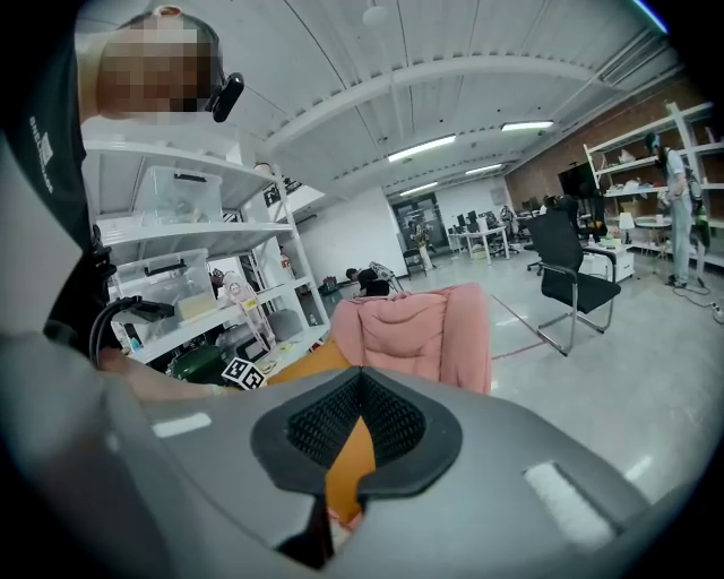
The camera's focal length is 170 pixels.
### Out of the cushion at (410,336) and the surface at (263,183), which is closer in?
the cushion at (410,336)

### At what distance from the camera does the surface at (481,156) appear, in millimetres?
3642 millimetres

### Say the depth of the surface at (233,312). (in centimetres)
68.9 centimetres

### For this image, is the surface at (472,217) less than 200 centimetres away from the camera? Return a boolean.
false

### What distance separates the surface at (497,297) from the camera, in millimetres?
1943 millimetres

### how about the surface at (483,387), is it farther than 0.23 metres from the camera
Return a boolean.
true

